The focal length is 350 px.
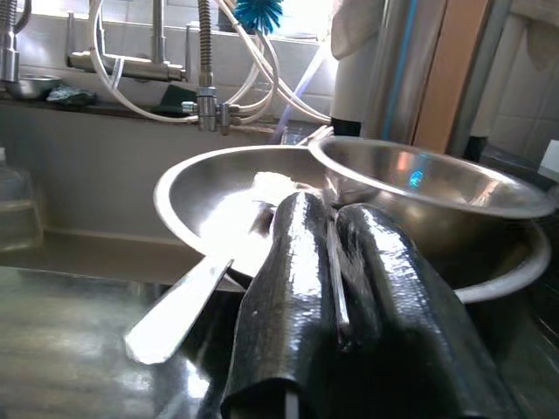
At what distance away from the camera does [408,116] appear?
0.343 metres

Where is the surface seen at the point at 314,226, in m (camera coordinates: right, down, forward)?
(0.008, 0.005, 0.077)

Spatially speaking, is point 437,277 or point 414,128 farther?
point 414,128

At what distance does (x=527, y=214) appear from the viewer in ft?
0.482

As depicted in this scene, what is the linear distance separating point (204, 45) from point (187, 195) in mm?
282

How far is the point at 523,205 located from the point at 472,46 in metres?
0.209

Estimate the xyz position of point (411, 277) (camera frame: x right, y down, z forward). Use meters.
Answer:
(0.023, 0.013, 0.061)

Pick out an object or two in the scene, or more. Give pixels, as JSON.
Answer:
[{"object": "utensil handle", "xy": [179, 305]}]

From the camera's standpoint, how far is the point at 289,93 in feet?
1.630

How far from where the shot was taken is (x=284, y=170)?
0.248 meters

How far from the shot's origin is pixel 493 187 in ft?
0.658

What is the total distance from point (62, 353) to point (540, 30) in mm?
531

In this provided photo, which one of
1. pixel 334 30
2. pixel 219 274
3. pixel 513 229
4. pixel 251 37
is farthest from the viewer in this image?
pixel 251 37

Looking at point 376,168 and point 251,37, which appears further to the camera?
point 251,37

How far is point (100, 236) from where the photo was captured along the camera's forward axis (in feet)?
2.032

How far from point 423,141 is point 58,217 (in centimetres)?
59.7

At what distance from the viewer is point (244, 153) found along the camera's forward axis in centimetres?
24.1

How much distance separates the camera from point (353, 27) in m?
0.408
